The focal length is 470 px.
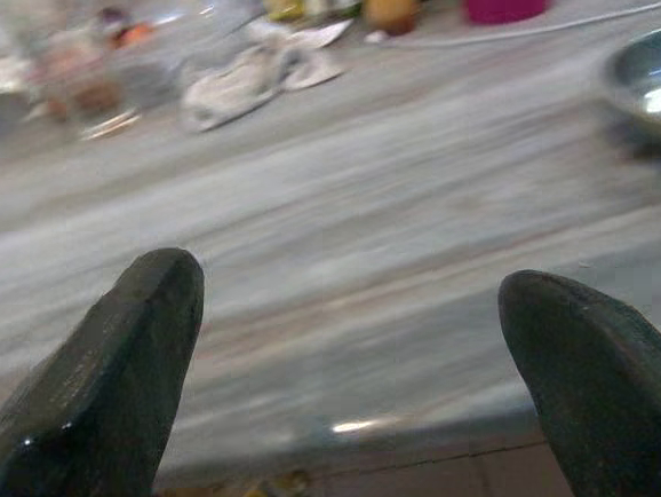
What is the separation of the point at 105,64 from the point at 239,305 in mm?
359

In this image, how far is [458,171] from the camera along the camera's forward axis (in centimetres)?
26.4

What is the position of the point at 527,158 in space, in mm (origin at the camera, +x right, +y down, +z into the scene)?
(110, -50, 259)

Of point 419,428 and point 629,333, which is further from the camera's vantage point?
point 419,428

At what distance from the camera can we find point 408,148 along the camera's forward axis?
29.9 cm

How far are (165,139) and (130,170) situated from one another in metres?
0.054

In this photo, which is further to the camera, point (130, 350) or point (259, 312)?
point (259, 312)

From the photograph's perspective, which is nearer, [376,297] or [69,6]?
[376,297]

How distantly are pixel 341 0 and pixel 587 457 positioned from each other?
0.642 meters

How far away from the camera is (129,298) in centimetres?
7.5

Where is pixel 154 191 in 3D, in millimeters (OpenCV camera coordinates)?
(-128, -41, 335)

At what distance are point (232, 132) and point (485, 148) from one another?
0.213 m

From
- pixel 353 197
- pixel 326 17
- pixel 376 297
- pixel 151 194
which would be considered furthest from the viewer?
pixel 326 17

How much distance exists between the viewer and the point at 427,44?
452 mm

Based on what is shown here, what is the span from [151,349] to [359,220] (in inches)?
7.29

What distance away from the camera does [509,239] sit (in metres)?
0.211

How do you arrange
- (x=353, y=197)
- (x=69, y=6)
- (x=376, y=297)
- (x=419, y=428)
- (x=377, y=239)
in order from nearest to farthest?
(x=419, y=428) < (x=376, y=297) < (x=377, y=239) < (x=353, y=197) < (x=69, y=6)

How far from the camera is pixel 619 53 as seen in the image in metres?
0.267

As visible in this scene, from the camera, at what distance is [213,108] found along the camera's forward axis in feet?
1.323

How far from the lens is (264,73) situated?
43.3cm

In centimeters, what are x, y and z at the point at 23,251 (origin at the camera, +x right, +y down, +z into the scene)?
(-20.9, 0.2, 31.0)

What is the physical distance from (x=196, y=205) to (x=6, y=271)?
12.8cm

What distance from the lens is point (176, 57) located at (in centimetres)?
46.3
